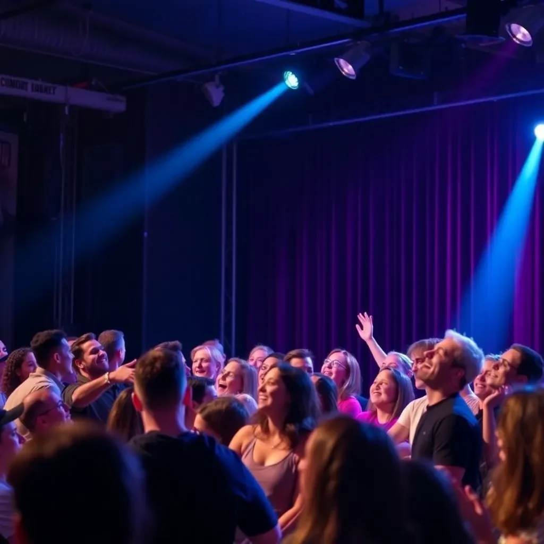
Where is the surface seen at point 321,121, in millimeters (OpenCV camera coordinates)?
(539, -1647, 10086)

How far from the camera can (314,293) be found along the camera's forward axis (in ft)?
35.8

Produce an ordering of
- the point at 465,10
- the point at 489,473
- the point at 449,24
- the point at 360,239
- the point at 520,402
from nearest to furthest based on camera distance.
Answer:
the point at 520,402
the point at 489,473
the point at 465,10
the point at 449,24
the point at 360,239

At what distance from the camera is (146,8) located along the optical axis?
8.91m

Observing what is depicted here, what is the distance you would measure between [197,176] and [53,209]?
5.64 ft

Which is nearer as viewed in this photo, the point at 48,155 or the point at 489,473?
the point at 489,473

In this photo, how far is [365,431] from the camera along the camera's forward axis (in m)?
1.93

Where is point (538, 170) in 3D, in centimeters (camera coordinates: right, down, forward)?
(264, -101, 911)

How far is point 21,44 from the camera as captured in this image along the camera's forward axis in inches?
343

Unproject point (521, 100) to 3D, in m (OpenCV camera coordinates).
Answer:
(2.49, -1.71, 9.17)

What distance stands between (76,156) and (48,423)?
780 centimetres

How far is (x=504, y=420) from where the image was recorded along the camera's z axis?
2.53 meters

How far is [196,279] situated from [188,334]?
658mm

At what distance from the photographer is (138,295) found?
10312mm

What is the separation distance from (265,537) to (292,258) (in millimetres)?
8542

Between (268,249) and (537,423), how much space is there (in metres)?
8.89

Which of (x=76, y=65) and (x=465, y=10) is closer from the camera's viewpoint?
(x=465, y=10)

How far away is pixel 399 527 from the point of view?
1787mm

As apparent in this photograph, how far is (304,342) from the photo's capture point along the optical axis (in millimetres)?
10922

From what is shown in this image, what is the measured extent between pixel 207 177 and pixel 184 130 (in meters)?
0.64

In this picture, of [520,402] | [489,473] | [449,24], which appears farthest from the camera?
[449,24]

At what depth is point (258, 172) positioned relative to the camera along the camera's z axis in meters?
11.4

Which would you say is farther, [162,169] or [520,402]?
[162,169]
